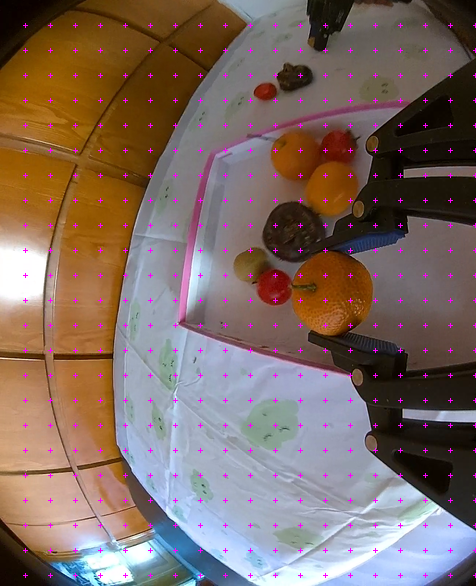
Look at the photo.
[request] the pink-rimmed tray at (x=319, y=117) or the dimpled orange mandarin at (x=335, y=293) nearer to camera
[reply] The dimpled orange mandarin
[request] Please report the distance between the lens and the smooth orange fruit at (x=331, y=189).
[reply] 4.9 in
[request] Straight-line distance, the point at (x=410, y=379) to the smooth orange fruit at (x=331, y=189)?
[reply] 4.6 in
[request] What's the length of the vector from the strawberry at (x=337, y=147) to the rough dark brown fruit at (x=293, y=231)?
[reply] 3.0 in
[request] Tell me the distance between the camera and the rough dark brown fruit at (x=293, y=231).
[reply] 5.6 in
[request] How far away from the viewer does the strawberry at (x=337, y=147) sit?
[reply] 5.1 in
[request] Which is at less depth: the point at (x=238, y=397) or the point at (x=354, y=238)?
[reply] The point at (x=354, y=238)
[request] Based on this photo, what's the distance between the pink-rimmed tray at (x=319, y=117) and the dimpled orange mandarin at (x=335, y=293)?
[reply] 6.0 in
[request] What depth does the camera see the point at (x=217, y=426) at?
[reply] 8.1 in
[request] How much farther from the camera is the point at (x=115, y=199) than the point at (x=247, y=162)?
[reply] 5.4 in
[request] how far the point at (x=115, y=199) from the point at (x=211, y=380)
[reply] 14.9 in
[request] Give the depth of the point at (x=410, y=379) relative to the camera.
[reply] 1.9 in
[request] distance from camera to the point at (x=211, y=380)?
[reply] 8.5 in
